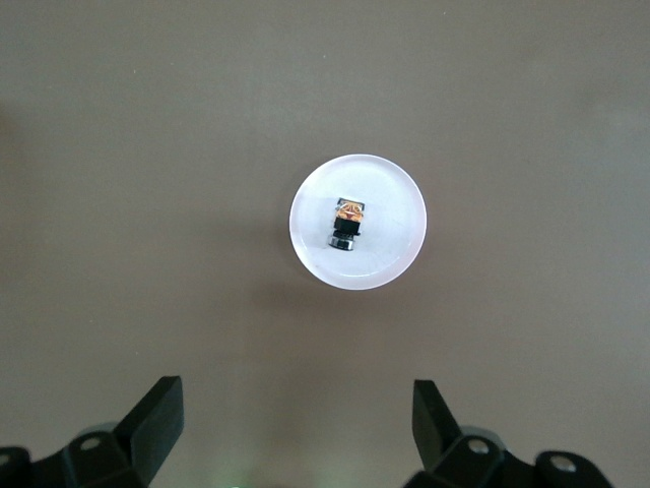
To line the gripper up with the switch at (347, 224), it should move 4.1 centimetres to the right and 4.6 centimetres up.
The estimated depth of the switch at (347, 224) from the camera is 52.0 centimetres.
